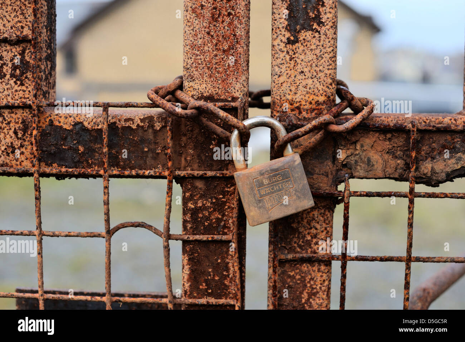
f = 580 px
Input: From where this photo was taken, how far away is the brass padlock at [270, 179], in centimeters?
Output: 42.3 cm
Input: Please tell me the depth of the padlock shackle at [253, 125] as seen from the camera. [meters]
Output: 0.433 m
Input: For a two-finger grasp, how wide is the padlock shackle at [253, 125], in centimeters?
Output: 4.0 cm
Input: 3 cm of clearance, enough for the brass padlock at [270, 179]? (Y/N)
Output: N
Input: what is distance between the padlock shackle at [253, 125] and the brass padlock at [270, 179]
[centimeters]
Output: 4.4 cm
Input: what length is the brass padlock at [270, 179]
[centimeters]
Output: 7.6 cm
